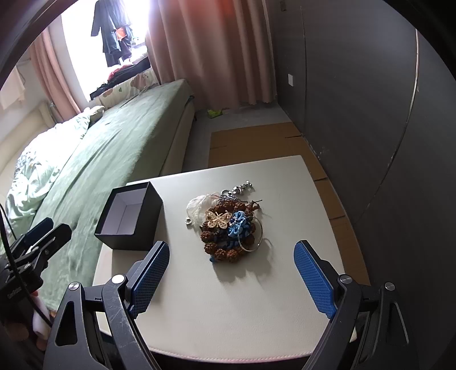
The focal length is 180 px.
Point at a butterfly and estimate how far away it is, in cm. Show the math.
Pixel: (218, 219)
Endpoints: (205, 218), (229, 221)
Apparent size = √((229 - 205)² + (221 - 218)²) = 24 px
Real size ≈ 4.0 cm
Depth = focal length · real size / apparent size = 180 · 4.0 / 24 = 30.0 cm
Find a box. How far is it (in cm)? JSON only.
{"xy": [130, 216], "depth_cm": 34.9}
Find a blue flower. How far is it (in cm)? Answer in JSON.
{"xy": [237, 227], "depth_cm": 26.0}
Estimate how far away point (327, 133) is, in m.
0.782
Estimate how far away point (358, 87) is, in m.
0.425
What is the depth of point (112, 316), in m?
0.042
